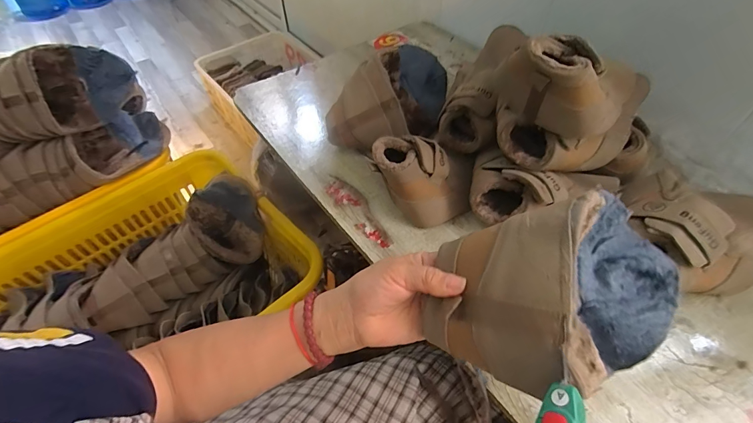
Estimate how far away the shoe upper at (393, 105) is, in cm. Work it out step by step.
Edges: (329, 109), (442, 109)
Actual span ≈ 21.4 cm
Span in pixels = 442 - 329 = 113 px
Focal length ≈ 370 px
Depth = focal length · actual span / span in pixels = 370 · 21.4 / 113 = 70.1 cm
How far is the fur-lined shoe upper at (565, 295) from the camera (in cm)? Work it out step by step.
Edges: (423, 305), (677, 303)
Actual span ≈ 22.1 cm
Span in pixels = √((677 - 423)² + (305 - 303)²) = 254 px
Depth = focal length · actual span / span in pixels = 370 · 22.1 / 254 = 32.2 cm
